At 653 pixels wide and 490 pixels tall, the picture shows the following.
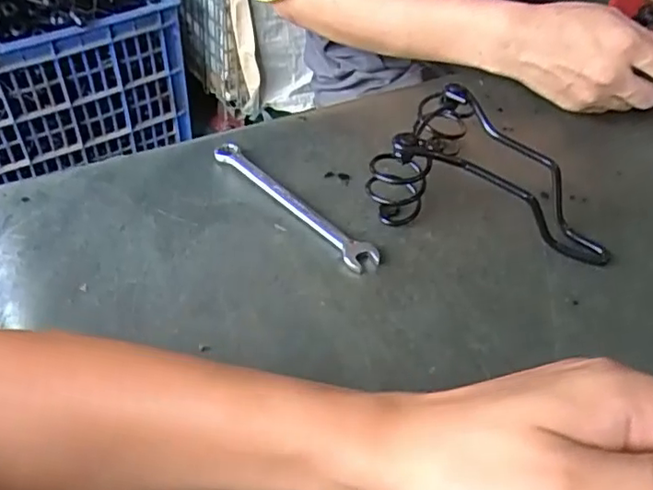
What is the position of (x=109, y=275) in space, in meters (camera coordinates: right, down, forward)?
(-0.148, 0.021, 0.413)

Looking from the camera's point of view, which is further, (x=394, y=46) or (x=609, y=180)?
(x=394, y=46)

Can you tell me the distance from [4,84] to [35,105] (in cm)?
7.8

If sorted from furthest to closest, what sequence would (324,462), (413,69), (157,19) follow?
(157,19) → (413,69) → (324,462)

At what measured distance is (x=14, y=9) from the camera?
121.2 centimetres

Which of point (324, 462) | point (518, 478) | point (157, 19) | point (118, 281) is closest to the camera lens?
point (518, 478)

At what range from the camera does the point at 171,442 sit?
0.254 m

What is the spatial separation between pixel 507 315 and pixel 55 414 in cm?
28.5

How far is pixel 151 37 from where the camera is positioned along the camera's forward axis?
1.340 meters

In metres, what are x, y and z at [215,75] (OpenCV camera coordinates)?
(-0.280, -0.431, 1.534)

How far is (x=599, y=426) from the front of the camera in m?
0.202

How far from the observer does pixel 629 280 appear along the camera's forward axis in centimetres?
43.7

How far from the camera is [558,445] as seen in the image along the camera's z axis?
0.197 meters

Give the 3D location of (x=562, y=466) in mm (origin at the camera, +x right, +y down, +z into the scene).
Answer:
(75, 71, 193)

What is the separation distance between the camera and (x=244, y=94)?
4.947 ft

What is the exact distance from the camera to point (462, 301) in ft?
1.379

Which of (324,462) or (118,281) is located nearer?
(324,462)

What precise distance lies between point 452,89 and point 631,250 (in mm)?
183

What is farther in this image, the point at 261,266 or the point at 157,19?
the point at 157,19

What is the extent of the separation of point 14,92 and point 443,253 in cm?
111.6

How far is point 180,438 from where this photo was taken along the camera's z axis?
253 millimetres

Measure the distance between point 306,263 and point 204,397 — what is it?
0.183m

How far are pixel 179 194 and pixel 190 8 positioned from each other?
1.228 metres
